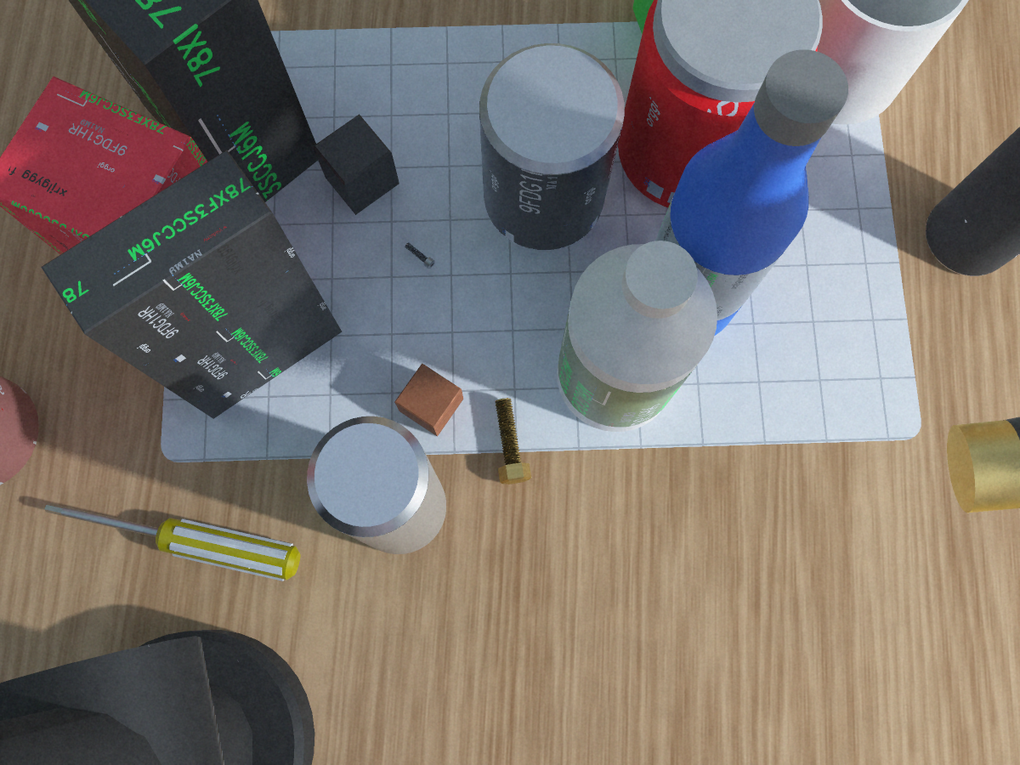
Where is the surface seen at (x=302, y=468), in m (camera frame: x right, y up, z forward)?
(-0.120, -0.050, 0.539)

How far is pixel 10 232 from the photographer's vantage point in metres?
0.573

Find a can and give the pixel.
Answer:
(376, 485)

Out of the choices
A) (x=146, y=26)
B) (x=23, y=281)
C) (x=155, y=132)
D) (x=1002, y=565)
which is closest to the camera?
(x=146, y=26)

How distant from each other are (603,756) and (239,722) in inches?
7.54

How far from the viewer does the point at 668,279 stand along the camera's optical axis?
0.388 meters

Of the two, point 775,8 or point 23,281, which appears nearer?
point 775,8

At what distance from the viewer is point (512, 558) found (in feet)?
1.731

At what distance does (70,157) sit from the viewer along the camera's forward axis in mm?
443

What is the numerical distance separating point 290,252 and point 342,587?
0.198m

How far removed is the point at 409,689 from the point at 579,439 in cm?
16.8

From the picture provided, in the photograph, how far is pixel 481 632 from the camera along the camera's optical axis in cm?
51.8

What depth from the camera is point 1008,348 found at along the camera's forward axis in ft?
1.831

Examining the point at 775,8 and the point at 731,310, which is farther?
the point at 731,310

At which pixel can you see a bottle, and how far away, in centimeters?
(634, 334), 41.1 centimeters

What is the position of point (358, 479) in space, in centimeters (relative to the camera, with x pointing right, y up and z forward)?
(-6.5, -4.2, 40.3)

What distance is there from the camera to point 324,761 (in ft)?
1.646

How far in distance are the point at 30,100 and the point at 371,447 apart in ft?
1.216

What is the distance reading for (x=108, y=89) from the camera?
0.596 m
